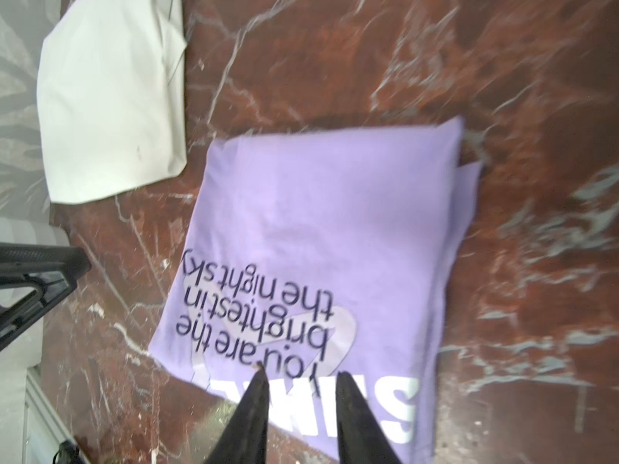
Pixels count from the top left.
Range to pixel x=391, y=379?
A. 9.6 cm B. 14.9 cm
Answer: B
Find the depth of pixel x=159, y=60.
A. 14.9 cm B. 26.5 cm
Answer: B
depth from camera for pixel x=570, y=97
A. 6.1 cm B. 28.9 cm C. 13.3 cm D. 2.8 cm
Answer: C
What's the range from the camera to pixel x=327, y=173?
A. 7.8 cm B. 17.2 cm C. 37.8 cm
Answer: B
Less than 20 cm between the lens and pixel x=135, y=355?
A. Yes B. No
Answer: B
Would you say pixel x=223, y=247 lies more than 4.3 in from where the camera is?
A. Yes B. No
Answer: A
